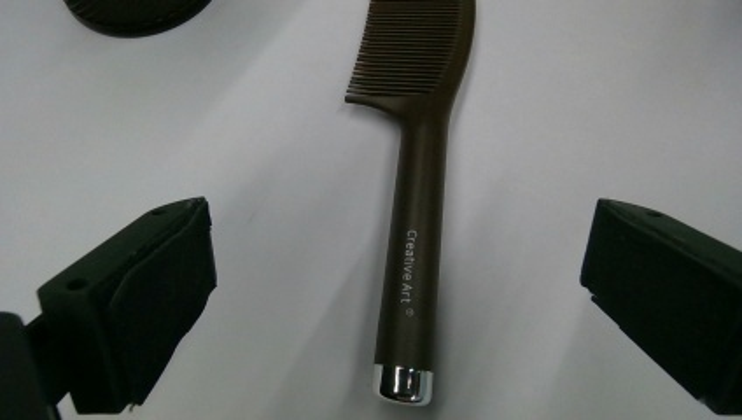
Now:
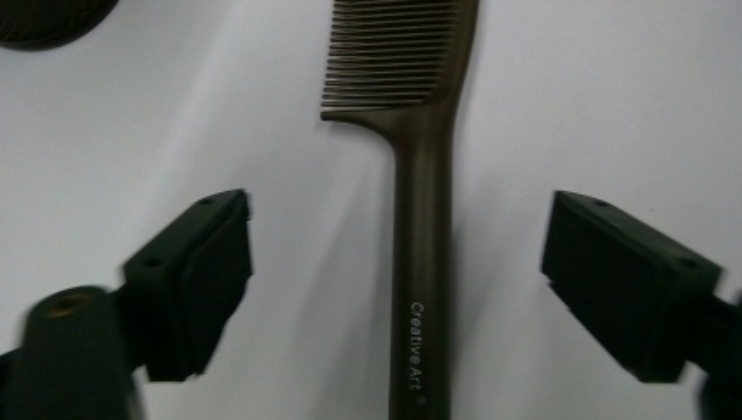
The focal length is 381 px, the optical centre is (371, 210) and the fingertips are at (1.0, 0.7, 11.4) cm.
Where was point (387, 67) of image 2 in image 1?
[403, 58]
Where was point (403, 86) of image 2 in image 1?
[413, 75]
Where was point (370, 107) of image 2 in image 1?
[385, 92]
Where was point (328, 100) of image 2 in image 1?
[352, 87]
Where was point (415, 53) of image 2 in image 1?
[426, 47]
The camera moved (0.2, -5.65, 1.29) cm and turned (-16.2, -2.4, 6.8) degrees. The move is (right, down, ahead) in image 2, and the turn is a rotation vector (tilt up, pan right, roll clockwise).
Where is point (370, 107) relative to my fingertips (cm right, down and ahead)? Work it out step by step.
Match in image 1: (385, 92)
Lens distortion: small
Without the rotation = (385, 92) rotated by (16.2, 2.4, -6.8) degrees = (381, -43)
Shift in y = -43 - 107 = -150 px
Pixels from centre = -43 - 210 = -253 px
Depth = (focal length × move down - pixels from centre × move ahead) / shift = (381 × (-5.65) - (-253) × 1.29) / (-150) = (-2152.65 - (-326.37)) / (-150) = -1826.28 / (-150) = 12.2 cm
Right of the camera = (x - centre x) × depth / focal length = (370 - 371) × 12.2 / 381 = 0.0 cm
Down from the camera = (y - centre y) × depth / focal length = (107 - 210) × 12.2 / 381 = -3.3 cm
Offset = (right, down, depth) - fingertips = (0.0, -3.3, 12.2) - (1.0, 0.7, 11.4) = (-1.0, -4.0, 0.8) cm
Would the fingertips close on that exact spot? no
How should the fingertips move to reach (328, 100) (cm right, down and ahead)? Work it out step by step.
Match in image 1: (352, 87)
Lens distortion: small
Without the rotation = (352, 87) rotated by (16.2, 2.4, -6.8) degrees = (343, -44)
Shift in y = -44 - 100 = -144 px
Pixels from centre = -44 - 210 = -254 px
Depth = (focal length × move down - pixels from centre × move ahead) / shift = (381 × (-5.65) - (-254) × 1.29) / (-144) = (-2152.65 - (-327.66)) / (-144) = -1824.99 / (-144) = 12.7 cm
Right of the camera = (x - centre x) × depth / focal length = (328 - 371) × 12.7 / 381 = -1.4 cm
Down from the camera = (y - centre y) × depth / focal length = (100 - 210) × 12.7 / 381 = -3.7 cm
Offset = (right, down, depth) - fingertips = (-1.4, -3.7, 12.7) - (1.0, 0.7, 11.4) = (-2.4, -4.4, 1.3) cm
Would the fingertips close on that exact spot? no
